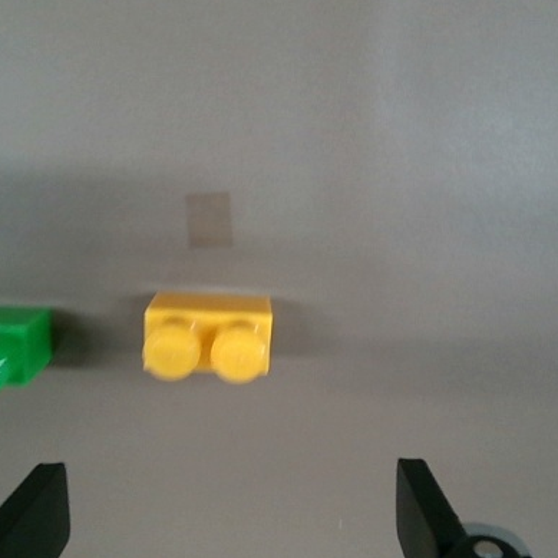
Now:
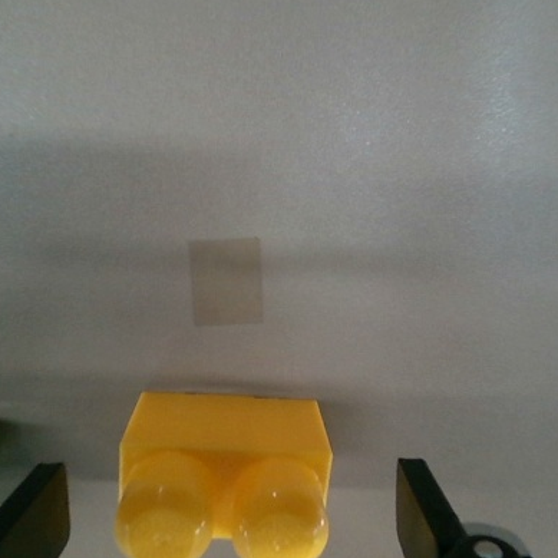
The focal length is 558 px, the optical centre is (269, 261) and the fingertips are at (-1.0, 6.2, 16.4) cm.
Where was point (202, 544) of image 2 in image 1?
[193, 362]
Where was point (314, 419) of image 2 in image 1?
[265, 303]
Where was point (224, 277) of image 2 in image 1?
[207, 217]
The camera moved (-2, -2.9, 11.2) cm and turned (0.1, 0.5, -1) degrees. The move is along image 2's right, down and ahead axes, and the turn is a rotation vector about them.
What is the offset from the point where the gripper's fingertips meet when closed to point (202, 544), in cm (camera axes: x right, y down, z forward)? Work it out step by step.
Same point in image 1: (193, 362)
Lens distortion: small
Corrected for the turn = (193, 362) rotated by (-0.1, -0.5, 1) degrees = (186, 362)
Disparity in y = 362 − 544 = -182 px
Pixels from centre = 362 − 261 = 101 px
Depth = (focal length × move down − pixels from centre × move ahead) / disparity = (558 × (-2.9) − 101 × 11.2) / (-182) = (-1618.2 − 1131.2) / (-182) = -2749.4 / (-182) = 15.1 cm
Right of the camera = (x − centre x) × depth / focal length = (202 − 269) × 15.1 / 558 = -1.8 cm
Down from the camera = (y − centre y) × depth / focal length = (544 − 261) × 15.1 / 558 = 7.7 cm
From the fingertips = (right, down, depth) − fingertips = (-1.8, 7.7, 15.1) − (-1.0, 6.2, 16.4) = (-0.8, 1.5, -1.3) cm
Between the fingers? maybe
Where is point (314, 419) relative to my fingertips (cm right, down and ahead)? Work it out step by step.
Same point in image 1: (265, 303)
Lens distortion: small
Corrected for the turn = (265, 303) rotated by (-0.1, -0.5, 1) degrees = (259, 304)
Disparity in y = 304 − 419 = -115 px
Pixels from centre = 304 − 261 = 43 px
Depth = (focal length × move down − pixels from centre × move ahead) / disparity = (558 × (-2.9) − 43 × 11.2) / (-115) = (-1618.2 − 481.6) / (-115) = -2099.8 / (-115) = 18.3 cm
Right of the camera = (x − centre x) × depth / focal length = (314 − 269) × 18.3 / 558 = 1.5 cm
Down from the camera = (y − centre y) × depth / focal length = (419 − 261) × 18.3 / 558 = 5.2 cm
From the fingertips = (right, down, depth) − fingertips = (1.5, 5.2, 18.3) − (-1.0, 6.2, 16.4) = (2.5, -1.0, 1.9) cm
Between the fingers? no
